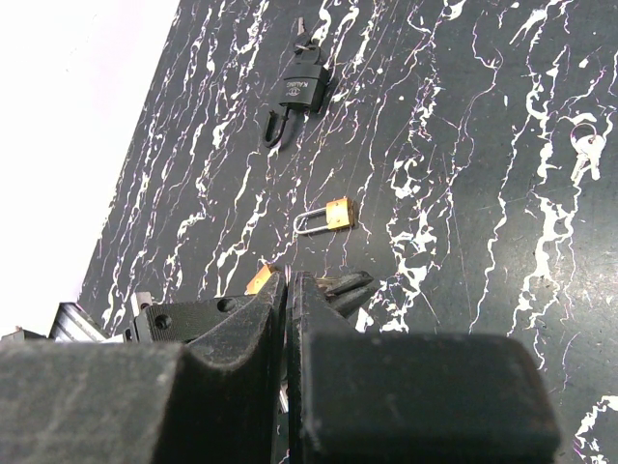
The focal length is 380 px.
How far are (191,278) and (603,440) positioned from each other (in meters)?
0.458

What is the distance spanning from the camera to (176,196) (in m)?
0.591

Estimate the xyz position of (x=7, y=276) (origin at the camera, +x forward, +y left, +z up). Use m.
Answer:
(0.642, 0.518, -0.071)

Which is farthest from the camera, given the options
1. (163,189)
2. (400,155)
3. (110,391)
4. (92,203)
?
(92,203)

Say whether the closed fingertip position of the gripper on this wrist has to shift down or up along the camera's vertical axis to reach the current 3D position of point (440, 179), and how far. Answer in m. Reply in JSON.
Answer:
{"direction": "up", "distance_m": 0.069}

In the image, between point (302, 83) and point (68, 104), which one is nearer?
point (302, 83)

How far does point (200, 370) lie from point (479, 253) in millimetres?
315

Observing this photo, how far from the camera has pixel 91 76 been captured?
66.6 cm

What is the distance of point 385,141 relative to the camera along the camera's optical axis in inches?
15.50

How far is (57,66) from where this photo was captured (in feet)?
2.052

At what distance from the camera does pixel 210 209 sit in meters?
0.537

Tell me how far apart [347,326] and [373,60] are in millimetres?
405

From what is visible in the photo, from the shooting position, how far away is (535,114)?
0.315 meters

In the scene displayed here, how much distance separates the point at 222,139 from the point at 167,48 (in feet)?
1.002

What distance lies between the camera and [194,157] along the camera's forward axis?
587 mm

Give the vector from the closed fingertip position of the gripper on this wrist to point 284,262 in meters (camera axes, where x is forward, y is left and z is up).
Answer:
(0.288, 0.021, -0.014)

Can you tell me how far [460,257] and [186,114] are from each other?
0.499 m

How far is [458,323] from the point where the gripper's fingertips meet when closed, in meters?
0.219

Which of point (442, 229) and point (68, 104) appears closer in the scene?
point (442, 229)

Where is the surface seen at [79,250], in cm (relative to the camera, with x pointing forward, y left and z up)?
(71.8, 43.8, -2.9)

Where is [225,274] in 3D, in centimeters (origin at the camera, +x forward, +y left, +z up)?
(48.9, 10.8, -4.9)

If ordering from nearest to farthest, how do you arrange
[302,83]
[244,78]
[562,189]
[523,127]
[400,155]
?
1. [562,189]
2. [523,127]
3. [400,155]
4. [302,83]
5. [244,78]

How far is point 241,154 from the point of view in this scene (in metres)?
0.522

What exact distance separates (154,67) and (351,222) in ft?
1.924

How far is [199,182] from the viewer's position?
564 millimetres

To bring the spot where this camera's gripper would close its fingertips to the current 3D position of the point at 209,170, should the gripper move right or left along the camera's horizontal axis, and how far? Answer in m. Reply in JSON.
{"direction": "left", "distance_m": 0.140}

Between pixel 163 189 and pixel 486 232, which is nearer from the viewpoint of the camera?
pixel 486 232
